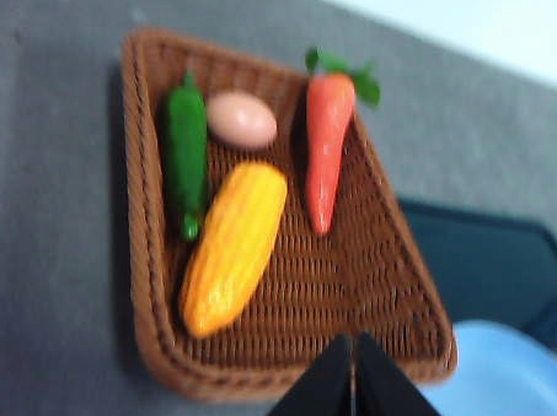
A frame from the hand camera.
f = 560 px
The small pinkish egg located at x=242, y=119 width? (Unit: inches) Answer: 2.1 inches.
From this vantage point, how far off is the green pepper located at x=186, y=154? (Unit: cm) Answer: 38.8 centimetres.
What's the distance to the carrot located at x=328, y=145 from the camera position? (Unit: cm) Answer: 44.9 centimetres.
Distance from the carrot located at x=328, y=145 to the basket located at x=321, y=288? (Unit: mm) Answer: 118 millimetres.
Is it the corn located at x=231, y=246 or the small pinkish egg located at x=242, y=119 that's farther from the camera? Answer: The small pinkish egg.
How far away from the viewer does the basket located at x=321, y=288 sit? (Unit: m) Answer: 0.407 metres.
